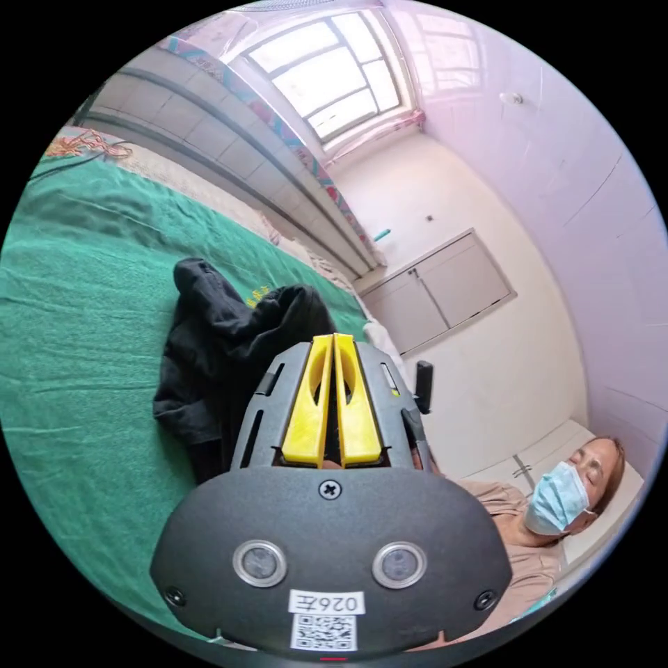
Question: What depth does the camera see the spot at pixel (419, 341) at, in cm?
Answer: Its depth is about 283.5 centimeters.

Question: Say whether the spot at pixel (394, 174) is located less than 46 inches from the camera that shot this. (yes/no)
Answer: No.

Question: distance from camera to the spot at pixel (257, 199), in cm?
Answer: Estimated at 114.2 centimeters.

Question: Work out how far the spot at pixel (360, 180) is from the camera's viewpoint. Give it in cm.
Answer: Depth: 307.7 centimeters.

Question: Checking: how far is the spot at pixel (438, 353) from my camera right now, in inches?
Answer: 106.9 inches.

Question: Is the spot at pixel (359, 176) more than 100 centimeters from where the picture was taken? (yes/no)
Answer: Yes.

